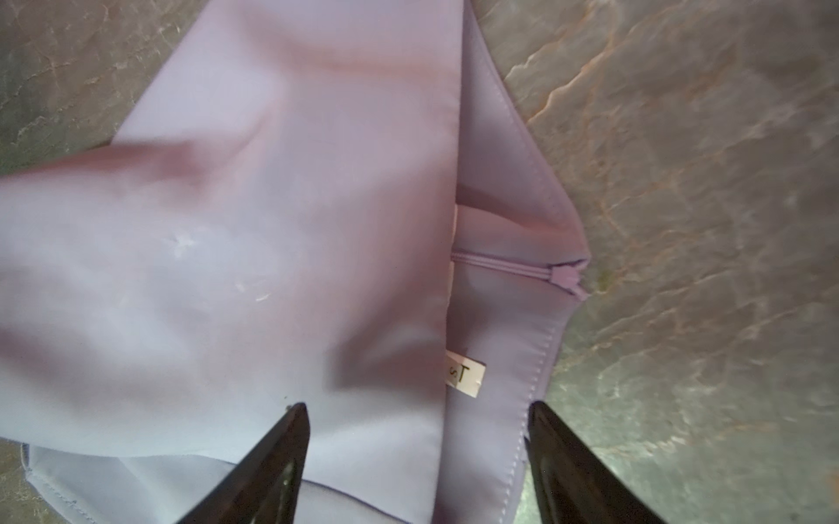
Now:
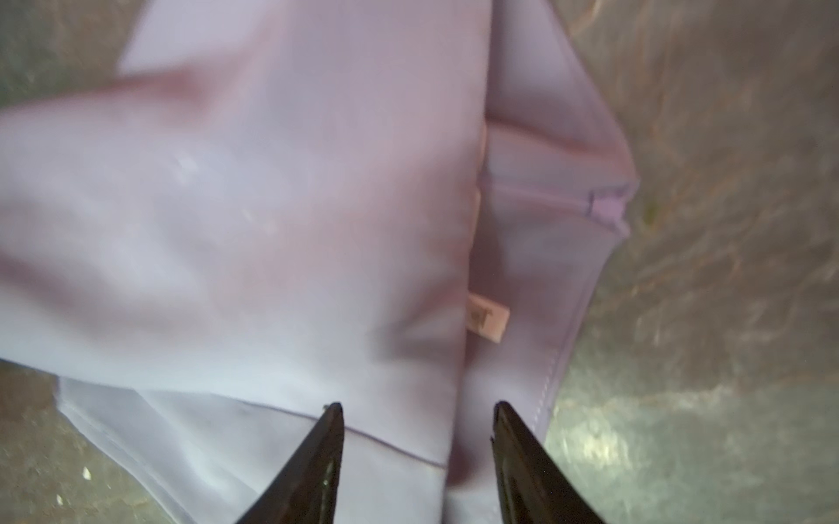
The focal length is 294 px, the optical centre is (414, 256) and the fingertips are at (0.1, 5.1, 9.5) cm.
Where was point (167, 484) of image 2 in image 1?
out of view
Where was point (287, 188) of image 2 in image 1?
[273, 264]
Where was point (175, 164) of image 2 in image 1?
[169, 241]
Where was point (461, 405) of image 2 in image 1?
[443, 461]
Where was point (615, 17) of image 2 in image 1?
[564, 108]
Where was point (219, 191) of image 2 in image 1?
[209, 266]
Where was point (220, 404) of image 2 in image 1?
[203, 465]
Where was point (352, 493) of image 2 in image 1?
out of view
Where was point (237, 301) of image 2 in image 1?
[225, 368]
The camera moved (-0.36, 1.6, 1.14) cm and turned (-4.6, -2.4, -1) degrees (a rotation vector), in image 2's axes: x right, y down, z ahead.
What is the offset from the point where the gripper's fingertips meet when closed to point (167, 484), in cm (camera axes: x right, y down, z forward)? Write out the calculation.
Match in image 1: out of view, so can't triangulate
Depth by eye ≈ 16.0 cm
Right of the camera ≈ -13.5 cm
Down from the camera ≈ 11.6 cm
Offset = (right, down, depth) - fingertips = (-13.5, 11.6, 16.0) - (0.1, 5.1, 9.5) = (-13.6, 6.5, 6.5) cm
Is that point where the fingertips would close? no
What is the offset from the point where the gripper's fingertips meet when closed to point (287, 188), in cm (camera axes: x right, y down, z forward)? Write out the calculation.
Match in image 1: (273, 264)
Lens distortion: small, but non-square pixels can throw off triangulation
Depth by eye ≈ 10.3 cm
Right of the camera ≈ -4.5 cm
Down from the camera ≈ -2.2 cm
Offset = (right, down, depth) - fingertips = (-4.5, -2.2, 10.3) - (0.1, 5.1, 9.5) = (-4.6, -7.3, 0.8) cm
Is that point where the fingertips would close? no
